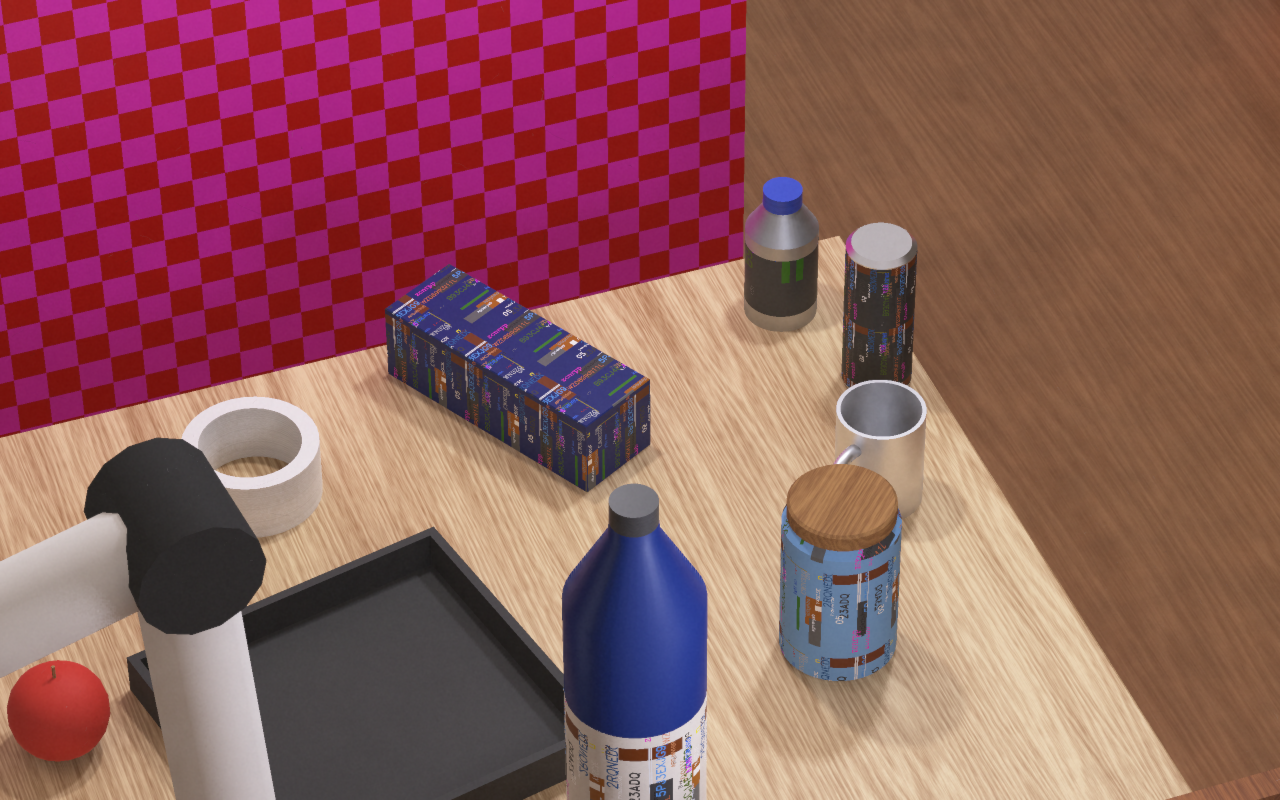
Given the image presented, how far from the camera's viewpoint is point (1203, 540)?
4.187 meters

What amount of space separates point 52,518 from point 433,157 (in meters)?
0.521

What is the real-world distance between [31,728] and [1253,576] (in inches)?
57.41

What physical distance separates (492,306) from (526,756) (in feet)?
1.355

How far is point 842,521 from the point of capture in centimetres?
308.4

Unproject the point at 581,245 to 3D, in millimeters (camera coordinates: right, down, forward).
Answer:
(-49, -129, 3764)

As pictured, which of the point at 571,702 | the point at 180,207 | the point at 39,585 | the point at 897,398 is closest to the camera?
the point at 39,585

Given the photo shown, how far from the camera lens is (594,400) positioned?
329.2 cm

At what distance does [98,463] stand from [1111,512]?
3.990ft

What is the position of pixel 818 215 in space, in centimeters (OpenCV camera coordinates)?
(18.0, -18.6, 455.0)

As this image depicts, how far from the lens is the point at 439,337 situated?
334.6cm

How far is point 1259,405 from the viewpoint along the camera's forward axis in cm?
432.9

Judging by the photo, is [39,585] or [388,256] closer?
[39,585]

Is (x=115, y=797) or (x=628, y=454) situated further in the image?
(x=628, y=454)

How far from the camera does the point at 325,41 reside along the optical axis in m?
3.533

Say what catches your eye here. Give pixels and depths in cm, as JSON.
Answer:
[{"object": "box", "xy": [518, 377], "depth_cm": 331.2}, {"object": "jar", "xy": [839, 572], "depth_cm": 308.9}]

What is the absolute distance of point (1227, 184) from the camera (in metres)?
4.583

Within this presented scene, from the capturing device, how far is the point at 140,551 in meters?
2.531
